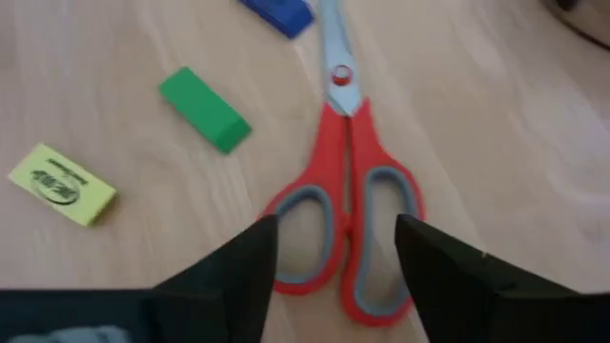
the blue eraser at column 293, row 15 z-depth ... 170 mm.
the yellow eraser at column 48, row 174 width estimate ... 19 mm.
the green eraser at column 216, row 120 grip opening ... 19 mm.
